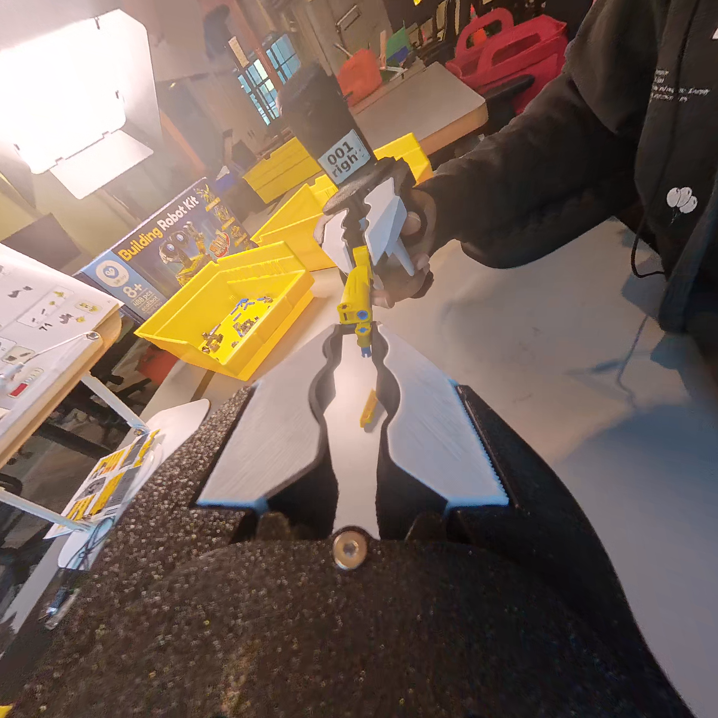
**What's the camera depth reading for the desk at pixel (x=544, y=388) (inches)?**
8.9

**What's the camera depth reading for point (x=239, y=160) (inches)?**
60.8

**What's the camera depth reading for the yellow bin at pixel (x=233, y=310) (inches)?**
26.5

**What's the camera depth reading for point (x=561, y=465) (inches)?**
7.5

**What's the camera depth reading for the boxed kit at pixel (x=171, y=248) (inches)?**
24.2

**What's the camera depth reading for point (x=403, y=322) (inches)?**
14.2

